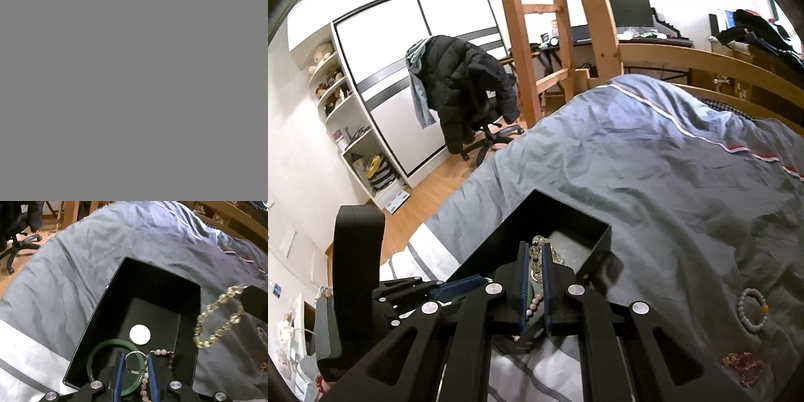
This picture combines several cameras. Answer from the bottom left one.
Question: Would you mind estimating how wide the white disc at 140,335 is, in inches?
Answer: 1.2 inches

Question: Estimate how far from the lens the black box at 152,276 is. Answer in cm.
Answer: 20.2 centimeters

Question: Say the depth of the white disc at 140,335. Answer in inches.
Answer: 8.2 inches

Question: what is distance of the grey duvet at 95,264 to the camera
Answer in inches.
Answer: 9.0 inches

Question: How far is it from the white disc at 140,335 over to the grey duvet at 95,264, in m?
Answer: 0.139 meters

